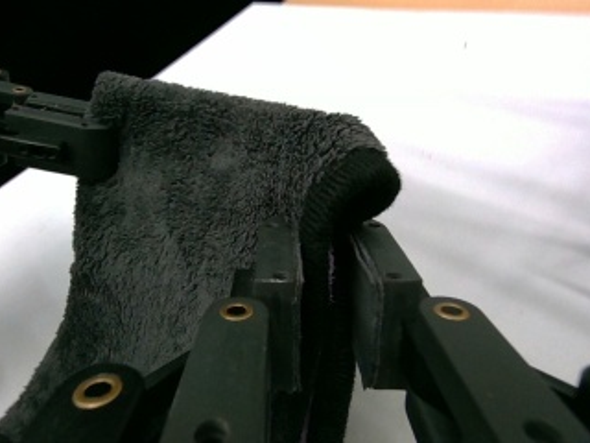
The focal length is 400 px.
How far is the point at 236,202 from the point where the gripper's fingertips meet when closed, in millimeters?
27

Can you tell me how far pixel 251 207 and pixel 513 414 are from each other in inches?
3.24

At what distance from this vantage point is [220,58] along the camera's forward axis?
0.475 meters

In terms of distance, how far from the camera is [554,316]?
6.82 inches

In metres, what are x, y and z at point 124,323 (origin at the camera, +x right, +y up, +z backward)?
(-0.064, -0.038, -0.149)

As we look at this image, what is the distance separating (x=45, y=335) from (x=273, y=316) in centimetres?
25.5

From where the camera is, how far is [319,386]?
90 mm

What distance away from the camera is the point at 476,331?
0.213 ft

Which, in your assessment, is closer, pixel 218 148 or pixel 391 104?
pixel 218 148

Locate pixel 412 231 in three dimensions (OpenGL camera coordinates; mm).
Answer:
(65, -6, -225)

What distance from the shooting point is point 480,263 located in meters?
0.199

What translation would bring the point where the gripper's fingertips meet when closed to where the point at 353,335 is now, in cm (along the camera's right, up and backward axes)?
(0.8, -1.9, 2.1)

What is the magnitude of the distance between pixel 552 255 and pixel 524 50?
0.185 m

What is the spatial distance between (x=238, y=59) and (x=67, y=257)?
0.280 metres

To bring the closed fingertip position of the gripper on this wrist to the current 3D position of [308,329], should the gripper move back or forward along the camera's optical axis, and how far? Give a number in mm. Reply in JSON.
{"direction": "back", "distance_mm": 23}

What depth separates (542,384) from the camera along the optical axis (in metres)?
0.053

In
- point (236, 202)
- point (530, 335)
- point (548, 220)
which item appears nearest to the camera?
point (236, 202)

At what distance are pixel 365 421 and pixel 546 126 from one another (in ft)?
0.657

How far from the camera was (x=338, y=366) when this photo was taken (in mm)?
91

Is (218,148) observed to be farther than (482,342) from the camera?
Yes

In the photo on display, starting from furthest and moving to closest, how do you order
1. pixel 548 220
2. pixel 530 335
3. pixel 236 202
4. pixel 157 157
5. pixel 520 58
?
1. pixel 520 58
2. pixel 548 220
3. pixel 530 335
4. pixel 157 157
5. pixel 236 202

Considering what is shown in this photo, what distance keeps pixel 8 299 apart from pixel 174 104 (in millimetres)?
256

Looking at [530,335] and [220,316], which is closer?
[220,316]

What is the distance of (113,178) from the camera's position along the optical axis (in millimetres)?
162

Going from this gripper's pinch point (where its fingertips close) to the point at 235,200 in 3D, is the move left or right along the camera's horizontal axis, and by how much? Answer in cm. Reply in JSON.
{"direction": "left", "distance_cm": 2.4}

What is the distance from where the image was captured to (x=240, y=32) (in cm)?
51.0

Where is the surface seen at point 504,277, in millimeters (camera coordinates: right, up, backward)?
(98, -26, -191)
